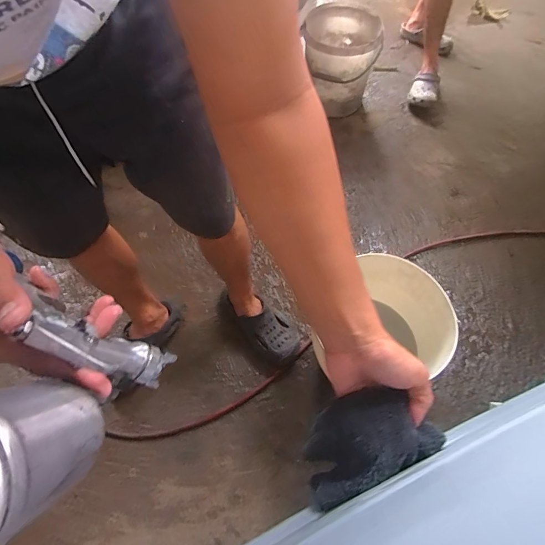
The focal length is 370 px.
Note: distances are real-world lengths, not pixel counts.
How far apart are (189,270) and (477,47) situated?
180.9 centimetres

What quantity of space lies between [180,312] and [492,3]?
2.29 meters

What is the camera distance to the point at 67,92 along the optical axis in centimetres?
44.8

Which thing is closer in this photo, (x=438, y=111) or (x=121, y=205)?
(x=121, y=205)

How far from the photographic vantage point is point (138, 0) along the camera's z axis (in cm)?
41.6

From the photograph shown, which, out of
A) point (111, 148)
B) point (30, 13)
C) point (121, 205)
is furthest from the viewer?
point (121, 205)

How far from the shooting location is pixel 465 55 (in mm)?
1814

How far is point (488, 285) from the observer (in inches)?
46.41

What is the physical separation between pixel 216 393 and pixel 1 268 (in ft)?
2.75

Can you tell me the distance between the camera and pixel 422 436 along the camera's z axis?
0.38m

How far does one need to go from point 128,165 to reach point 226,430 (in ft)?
2.30

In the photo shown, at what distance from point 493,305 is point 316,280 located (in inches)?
40.48

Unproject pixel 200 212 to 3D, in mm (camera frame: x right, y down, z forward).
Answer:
(-127, -106, 649)

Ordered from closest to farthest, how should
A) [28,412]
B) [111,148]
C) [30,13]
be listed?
[28,412], [30,13], [111,148]

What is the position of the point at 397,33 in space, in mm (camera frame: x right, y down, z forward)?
(632, -1203, 1845)

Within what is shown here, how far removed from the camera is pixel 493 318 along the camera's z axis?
3.702 feet

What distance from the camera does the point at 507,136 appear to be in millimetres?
1512

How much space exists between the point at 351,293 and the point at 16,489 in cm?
28.0

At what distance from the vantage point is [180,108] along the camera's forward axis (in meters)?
0.52

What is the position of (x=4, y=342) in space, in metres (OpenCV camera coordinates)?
(-0.185, 0.048, 0.253)

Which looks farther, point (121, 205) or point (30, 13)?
point (121, 205)

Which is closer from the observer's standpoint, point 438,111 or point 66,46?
point 66,46

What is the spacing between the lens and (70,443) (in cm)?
20.9
